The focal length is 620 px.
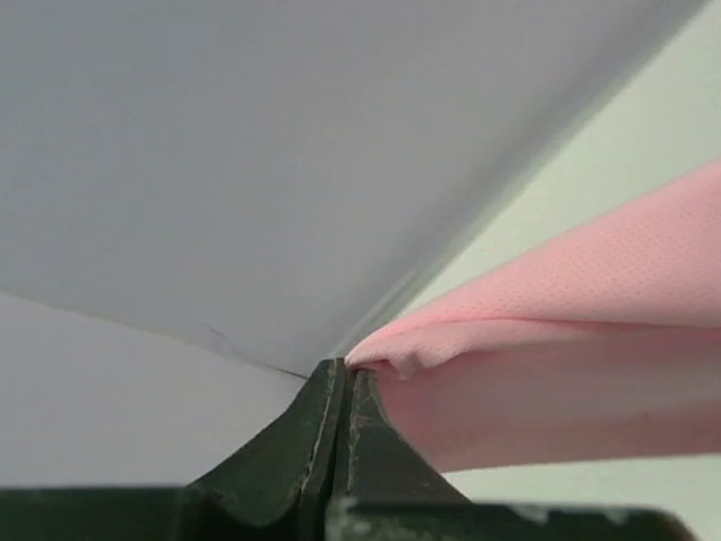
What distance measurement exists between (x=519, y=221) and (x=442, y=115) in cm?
13.6

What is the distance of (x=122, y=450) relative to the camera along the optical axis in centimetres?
59.9

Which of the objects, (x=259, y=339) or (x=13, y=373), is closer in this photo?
(x=13, y=373)

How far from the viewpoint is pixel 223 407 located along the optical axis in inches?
28.79

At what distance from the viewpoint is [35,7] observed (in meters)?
0.462

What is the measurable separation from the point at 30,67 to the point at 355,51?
26.3cm

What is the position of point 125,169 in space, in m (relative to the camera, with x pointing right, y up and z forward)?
(-0.214, 0.091, 0.572)

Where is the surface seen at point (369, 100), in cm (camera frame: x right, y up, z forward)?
(0.9, 16.0, 59.6)

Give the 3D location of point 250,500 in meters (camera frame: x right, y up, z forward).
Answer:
(-0.013, -0.026, 0.070)

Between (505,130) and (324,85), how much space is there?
8.23 inches

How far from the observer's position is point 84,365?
2.107 feet

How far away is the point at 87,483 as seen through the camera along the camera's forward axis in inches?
21.65

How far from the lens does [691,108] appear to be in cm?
55.3

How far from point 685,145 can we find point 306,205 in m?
0.364

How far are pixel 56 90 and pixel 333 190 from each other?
271 mm

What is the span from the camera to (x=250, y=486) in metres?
0.075

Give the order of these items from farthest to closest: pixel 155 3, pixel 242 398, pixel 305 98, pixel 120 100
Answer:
pixel 242 398 → pixel 305 98 → pixel 120 100 → pixel 155 3

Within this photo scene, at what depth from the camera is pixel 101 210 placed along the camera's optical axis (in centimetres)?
59.5

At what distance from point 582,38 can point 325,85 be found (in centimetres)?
25.9

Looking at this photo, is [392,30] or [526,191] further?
[526,191]

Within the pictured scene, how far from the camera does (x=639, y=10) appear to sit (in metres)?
0.609

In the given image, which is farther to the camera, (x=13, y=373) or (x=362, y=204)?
(x=362, y=204)

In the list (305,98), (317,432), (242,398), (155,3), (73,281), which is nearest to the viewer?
(317,432)
